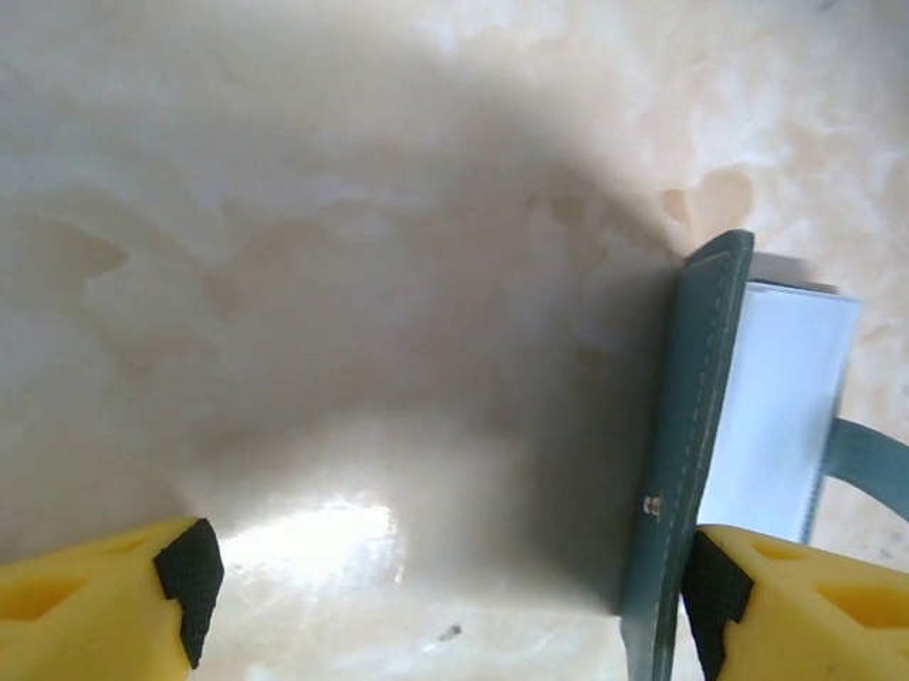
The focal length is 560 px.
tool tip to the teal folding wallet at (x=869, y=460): 16 cm.
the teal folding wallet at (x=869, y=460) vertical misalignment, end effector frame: Down 4 cm.
